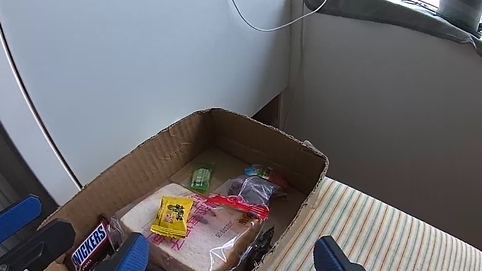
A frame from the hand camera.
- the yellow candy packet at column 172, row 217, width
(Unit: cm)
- approx. 2.5 centimetres
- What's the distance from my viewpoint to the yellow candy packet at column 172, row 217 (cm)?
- approx. 18.9 centimetres
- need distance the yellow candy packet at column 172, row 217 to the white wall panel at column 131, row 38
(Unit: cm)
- approx. 23.4 centimetres
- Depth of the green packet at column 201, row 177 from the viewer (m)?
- approx. 0.283 metres
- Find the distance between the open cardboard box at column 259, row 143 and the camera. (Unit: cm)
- approx. 27.5 centimetres
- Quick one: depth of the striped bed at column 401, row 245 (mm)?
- approx. 207 millimetres
